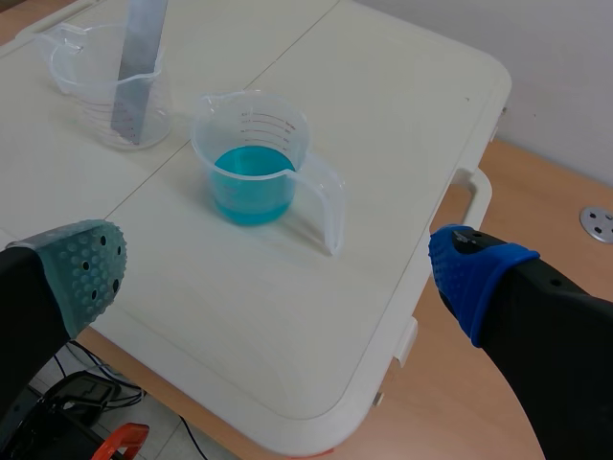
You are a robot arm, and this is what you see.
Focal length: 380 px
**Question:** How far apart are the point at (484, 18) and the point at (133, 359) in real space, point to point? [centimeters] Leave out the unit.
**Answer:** 69.9

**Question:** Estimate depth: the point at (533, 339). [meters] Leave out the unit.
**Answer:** 0.076

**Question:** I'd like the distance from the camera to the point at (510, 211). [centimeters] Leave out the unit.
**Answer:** 68.9

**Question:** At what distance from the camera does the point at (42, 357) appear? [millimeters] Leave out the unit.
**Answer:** 84

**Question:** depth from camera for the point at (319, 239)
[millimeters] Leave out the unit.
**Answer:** 347

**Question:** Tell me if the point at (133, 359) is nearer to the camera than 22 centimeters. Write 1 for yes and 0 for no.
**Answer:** 0

